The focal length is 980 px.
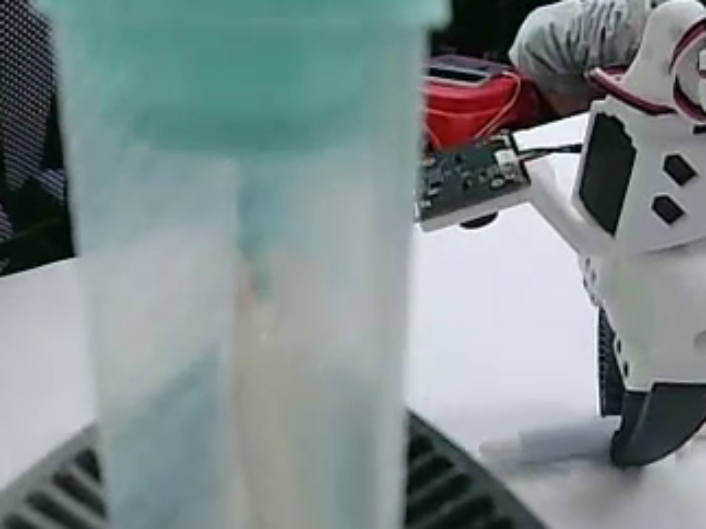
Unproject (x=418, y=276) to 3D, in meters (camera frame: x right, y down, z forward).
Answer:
(0.034, 0.006, 0.518)

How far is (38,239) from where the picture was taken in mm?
754

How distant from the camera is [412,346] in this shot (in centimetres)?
45.5

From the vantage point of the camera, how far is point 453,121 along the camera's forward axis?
2.065 m

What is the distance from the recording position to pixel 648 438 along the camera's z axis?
35.3cm

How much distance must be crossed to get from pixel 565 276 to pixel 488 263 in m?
0.040

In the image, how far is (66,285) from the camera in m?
0.514

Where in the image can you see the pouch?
[243, 210]

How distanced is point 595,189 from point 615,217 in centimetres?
1.2

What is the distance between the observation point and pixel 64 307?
0.492m

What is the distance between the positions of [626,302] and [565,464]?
0.080m

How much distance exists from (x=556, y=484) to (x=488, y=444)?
0.095ft

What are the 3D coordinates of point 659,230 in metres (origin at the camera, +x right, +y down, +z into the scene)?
(0.095, -0.011, 0.313)

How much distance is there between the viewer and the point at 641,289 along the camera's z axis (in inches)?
12.68

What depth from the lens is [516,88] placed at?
2099mm
